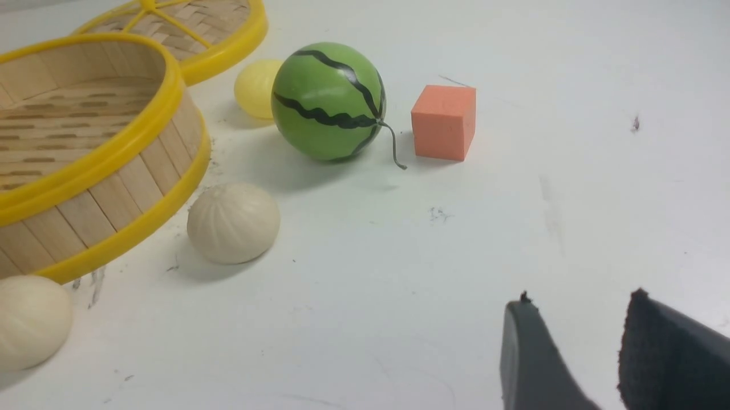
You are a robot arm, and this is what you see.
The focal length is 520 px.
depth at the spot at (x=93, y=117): 40.7 cm.
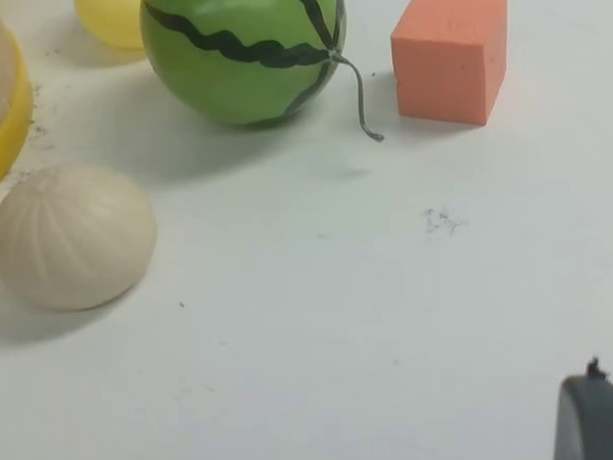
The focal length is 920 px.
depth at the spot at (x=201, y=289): 31.3 cm.
